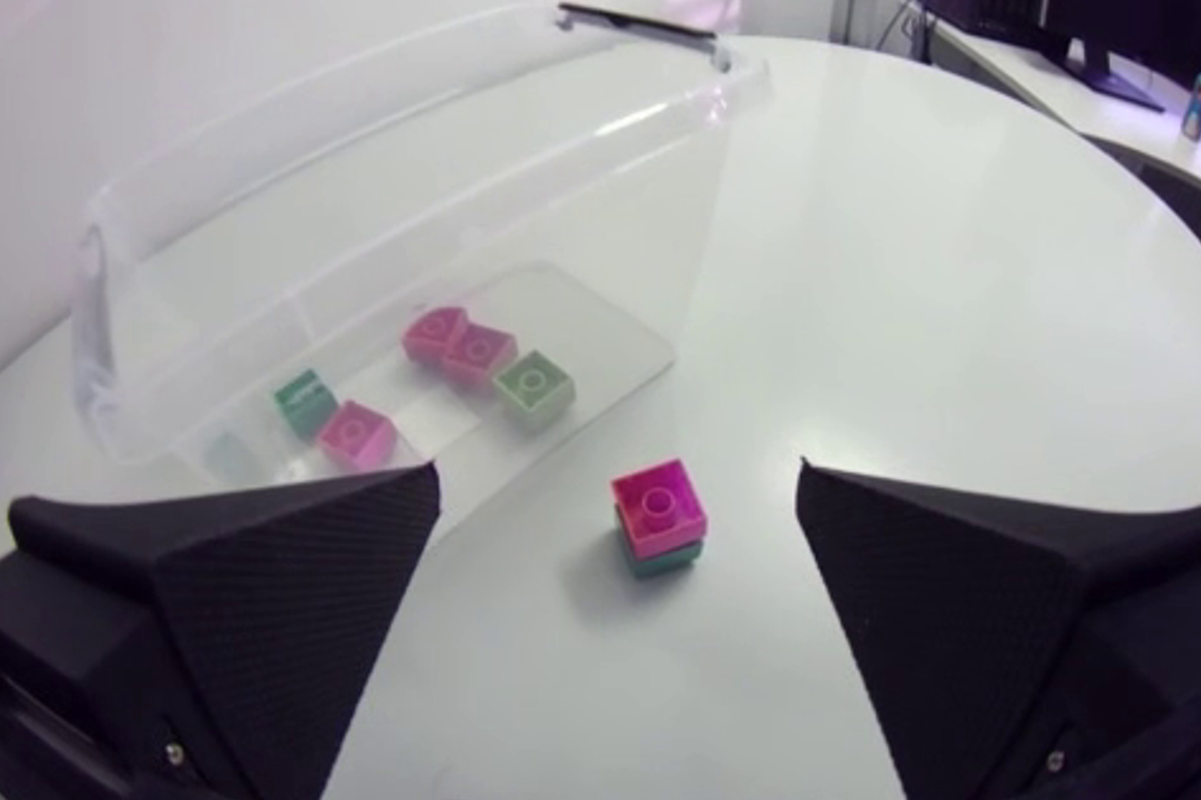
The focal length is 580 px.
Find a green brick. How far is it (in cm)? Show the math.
Position in the image: (534, 387)
Endpoints: (509, 415), (557, 366)
Span in pixels = sqrt((557 - 509)^2 + (415 - 366)^2) = 69 px
Real span ≈ 3.1 cm
Depth = focal length * real span / span in pixels = 580 * 3.1 / 69 = 26.1 cm
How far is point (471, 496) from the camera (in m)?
0.270
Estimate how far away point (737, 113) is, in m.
0.209
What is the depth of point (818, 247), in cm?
42.2
